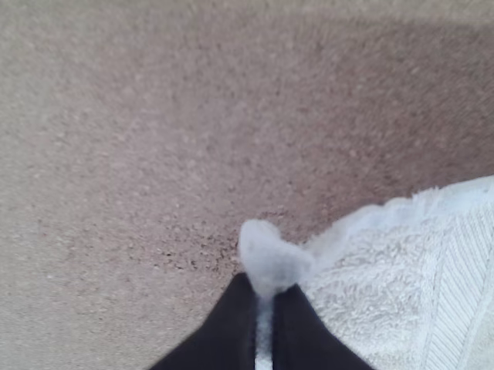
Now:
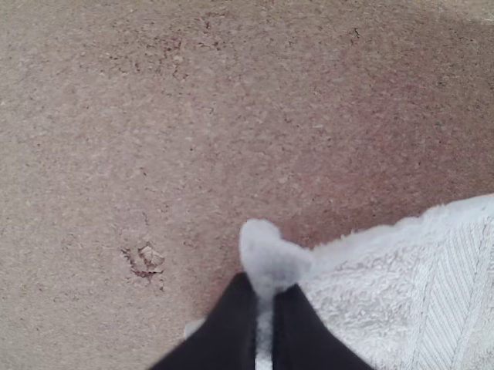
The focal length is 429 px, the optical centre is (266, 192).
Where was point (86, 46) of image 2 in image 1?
[132, 235]
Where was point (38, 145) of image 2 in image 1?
[98, 318]
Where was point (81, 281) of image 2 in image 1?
out of view
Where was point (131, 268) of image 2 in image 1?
out of view
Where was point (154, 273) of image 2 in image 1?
out of view
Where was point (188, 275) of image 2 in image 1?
out of view
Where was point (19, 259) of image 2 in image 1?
out of view
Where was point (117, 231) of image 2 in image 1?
out of view
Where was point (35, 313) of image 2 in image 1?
out of view
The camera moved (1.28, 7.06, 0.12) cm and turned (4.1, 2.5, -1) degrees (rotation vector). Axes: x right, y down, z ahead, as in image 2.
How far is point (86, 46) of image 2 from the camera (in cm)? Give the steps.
Match in image 1: (132, 235)
Lens distortion: too large to triangulate
Estimated depth ≈ 12.3 cm
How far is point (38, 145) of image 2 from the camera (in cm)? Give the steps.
Match in image 1: (98, 318)
Lens distortion: too large to triangulate
Estimated depth ≈ 12.9 cm
